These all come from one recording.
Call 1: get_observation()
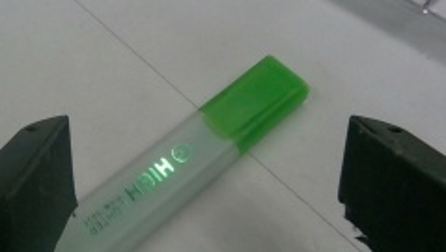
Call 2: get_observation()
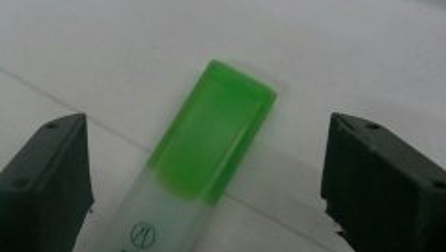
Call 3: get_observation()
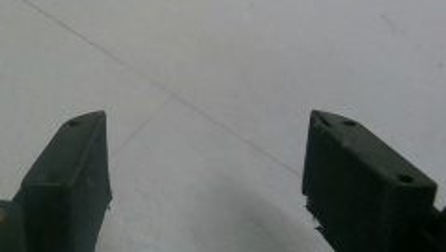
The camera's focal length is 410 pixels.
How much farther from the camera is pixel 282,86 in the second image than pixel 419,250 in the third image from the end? 5.6cm
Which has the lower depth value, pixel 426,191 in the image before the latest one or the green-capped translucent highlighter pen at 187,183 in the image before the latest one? Pixel 426,191 in the image before the latest one
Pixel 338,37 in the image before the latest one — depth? 14.1cm
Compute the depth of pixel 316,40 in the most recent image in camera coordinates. 17.7cm
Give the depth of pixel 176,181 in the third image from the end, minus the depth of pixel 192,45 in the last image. -3.3cm
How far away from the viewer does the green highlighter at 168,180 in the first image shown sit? 14.2cm
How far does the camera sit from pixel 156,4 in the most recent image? 18.9cm
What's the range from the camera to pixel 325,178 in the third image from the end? 15.9cm
